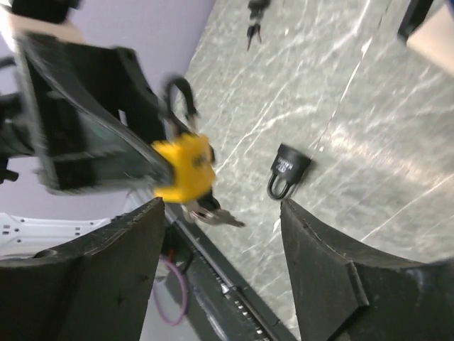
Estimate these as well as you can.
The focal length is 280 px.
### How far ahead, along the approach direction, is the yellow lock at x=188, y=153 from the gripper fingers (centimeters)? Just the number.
3.6

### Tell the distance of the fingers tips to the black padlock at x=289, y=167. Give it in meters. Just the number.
0.298

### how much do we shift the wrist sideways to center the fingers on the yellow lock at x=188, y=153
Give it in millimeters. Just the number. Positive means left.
+22

